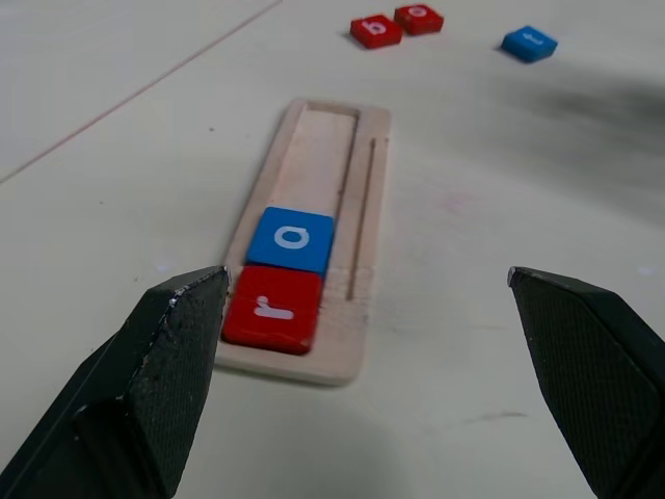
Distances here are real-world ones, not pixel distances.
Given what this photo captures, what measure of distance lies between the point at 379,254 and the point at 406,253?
0.040 ft

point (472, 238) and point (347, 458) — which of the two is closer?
point (347, 458)

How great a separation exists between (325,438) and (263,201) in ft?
0.351

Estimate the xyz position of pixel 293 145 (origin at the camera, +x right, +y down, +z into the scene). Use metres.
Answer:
(-0.020, -0.057, 0.222)

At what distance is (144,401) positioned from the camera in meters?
0.061

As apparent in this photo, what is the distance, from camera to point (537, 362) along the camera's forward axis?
0.089 meters

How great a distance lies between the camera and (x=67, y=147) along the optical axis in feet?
0.686

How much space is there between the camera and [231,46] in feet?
0.938

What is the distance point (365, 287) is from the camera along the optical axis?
16.4 centimetres

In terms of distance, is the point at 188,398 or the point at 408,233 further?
the point at 408,233

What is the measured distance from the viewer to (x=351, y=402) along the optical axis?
0.138 meters

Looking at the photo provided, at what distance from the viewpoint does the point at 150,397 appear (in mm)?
63

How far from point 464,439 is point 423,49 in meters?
0.276

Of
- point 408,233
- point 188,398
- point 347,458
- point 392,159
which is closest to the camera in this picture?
point 188,398

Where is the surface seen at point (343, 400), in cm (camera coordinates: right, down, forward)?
(0.4, 5.0, 13.8)

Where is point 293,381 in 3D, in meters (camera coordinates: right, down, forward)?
(-0.013, 0.045, 0.141)

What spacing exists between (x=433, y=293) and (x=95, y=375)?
0.434 feet

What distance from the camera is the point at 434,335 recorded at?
15.6cm

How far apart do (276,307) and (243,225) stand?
0.048m

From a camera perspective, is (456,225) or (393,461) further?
(456,225)

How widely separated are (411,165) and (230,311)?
0.413ft

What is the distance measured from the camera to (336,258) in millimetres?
173

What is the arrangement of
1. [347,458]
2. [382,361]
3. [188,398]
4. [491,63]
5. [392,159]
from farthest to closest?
[491,63] → [392,159] → [382,361] → [347,458] → [188,398]
